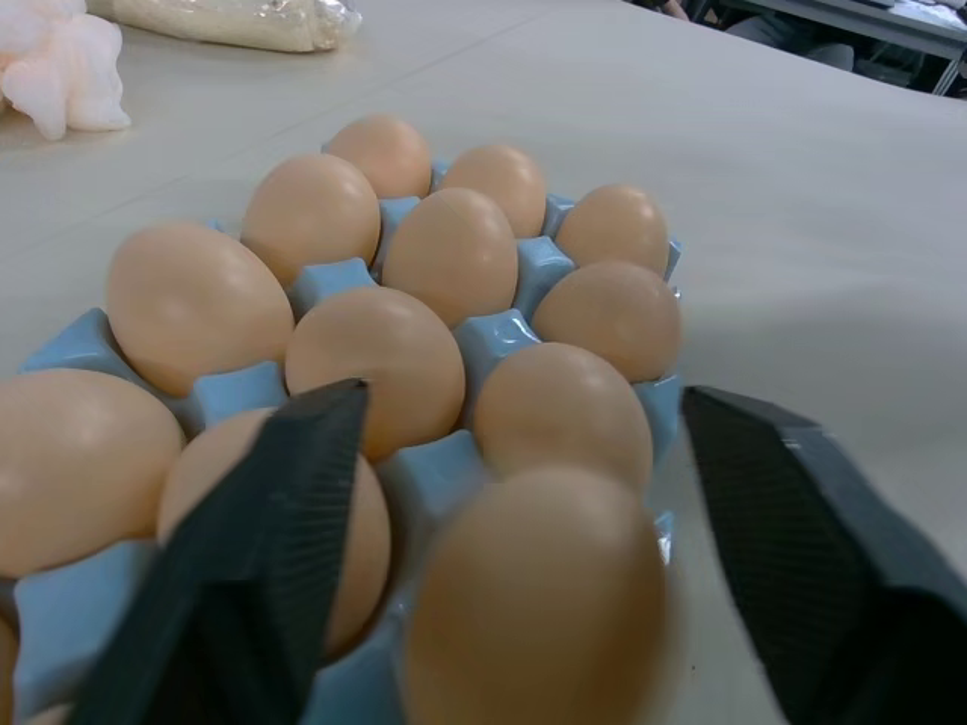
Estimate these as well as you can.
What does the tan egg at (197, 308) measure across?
0.036 m or so.
